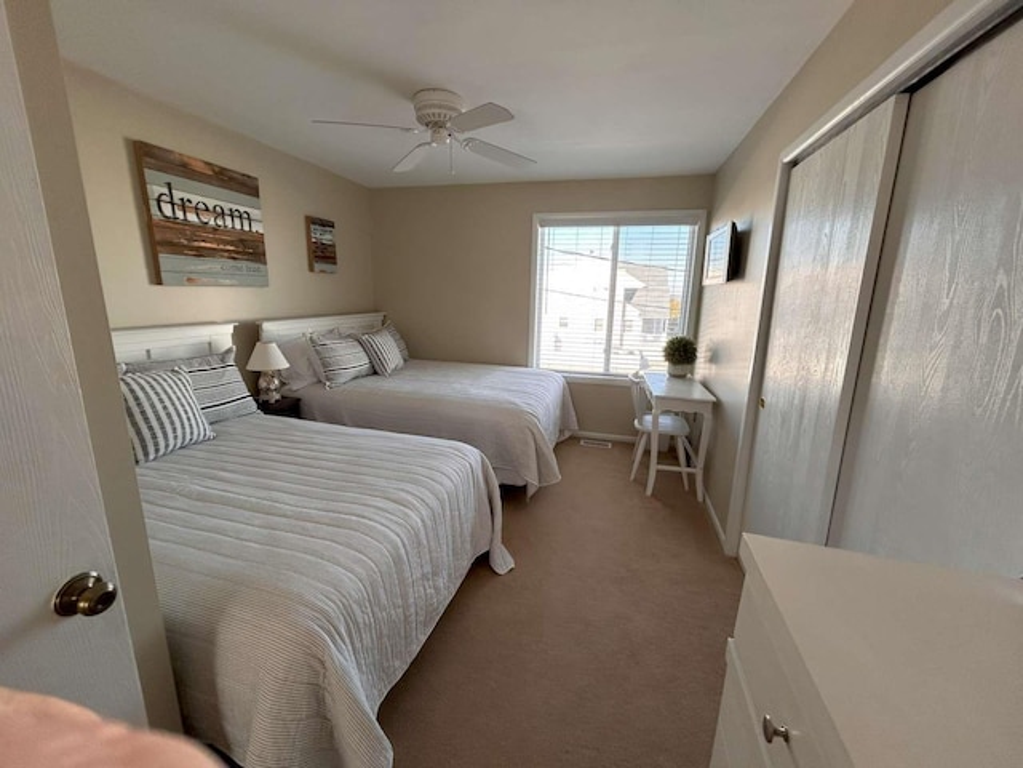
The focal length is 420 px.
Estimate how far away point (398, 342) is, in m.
4.145
